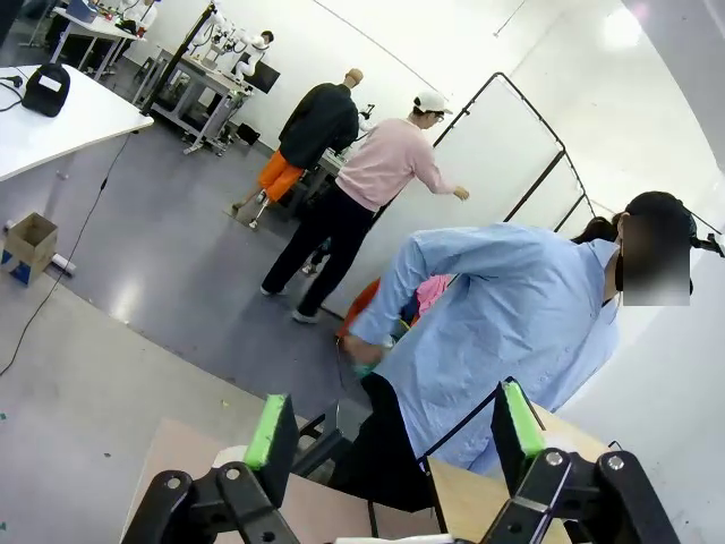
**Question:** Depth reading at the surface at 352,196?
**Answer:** Somewhere near 2.48 m.

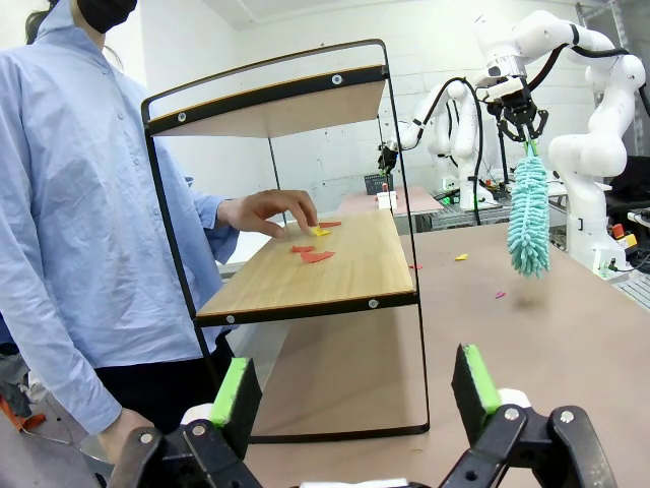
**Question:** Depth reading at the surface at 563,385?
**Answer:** Somewhere near 0.34 m.

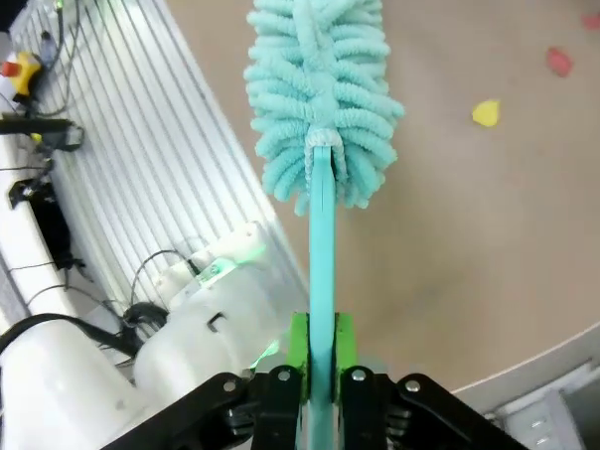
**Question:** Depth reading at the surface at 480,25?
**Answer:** Somewhere near 0.29 m.

